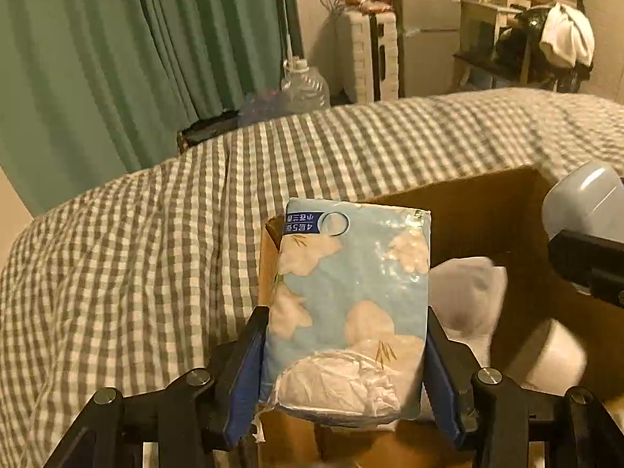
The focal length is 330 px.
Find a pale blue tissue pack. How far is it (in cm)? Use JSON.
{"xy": [349, 295], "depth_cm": 9.8}
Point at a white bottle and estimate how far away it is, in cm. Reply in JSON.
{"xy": [305, 90], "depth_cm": 154.1}
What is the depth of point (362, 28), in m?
1.471
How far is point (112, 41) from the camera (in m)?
1.126
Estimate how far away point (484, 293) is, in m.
0.208
